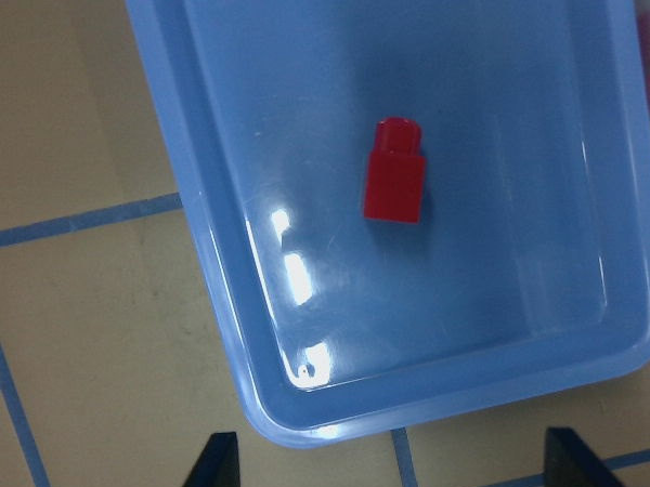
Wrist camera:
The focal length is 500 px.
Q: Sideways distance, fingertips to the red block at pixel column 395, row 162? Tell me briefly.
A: Maybe 1.2 cm right.
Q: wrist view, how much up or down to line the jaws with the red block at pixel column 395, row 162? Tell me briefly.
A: Around 9.8 cm up, I think.
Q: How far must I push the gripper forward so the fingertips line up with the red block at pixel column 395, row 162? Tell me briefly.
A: 12.6 cm in the pointing direction.
